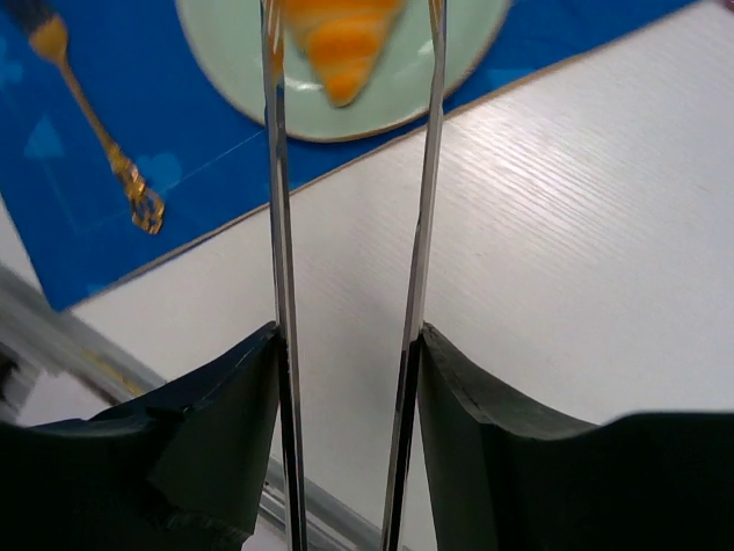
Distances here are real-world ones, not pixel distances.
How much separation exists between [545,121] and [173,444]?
27.0 centimetres

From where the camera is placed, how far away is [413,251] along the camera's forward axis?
290mm

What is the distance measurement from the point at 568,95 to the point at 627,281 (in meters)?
0.116

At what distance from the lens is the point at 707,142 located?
0.255 metres

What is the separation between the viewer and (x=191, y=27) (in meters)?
0.276

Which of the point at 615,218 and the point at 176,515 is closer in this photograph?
the point at 176,515

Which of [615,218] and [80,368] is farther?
[80,368]

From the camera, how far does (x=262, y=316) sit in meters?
0.312

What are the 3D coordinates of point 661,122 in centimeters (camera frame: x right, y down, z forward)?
(16.9, -8.8, 25.8)

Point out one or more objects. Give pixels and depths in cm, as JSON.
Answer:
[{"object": "green plate", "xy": [398, 85], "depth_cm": 26.7}, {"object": "bread", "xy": [340, 44], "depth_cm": 24.8}]

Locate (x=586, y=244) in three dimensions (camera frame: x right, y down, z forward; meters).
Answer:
(0.132, -0.019, 0.272)

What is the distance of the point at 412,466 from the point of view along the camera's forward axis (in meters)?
0.306

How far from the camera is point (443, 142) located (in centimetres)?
27.9

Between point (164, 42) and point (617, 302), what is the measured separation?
33.3 cm

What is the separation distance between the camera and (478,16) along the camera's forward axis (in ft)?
0.826

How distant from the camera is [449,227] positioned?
0.284 metres

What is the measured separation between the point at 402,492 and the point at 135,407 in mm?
267

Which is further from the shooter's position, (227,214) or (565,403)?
(227,214)
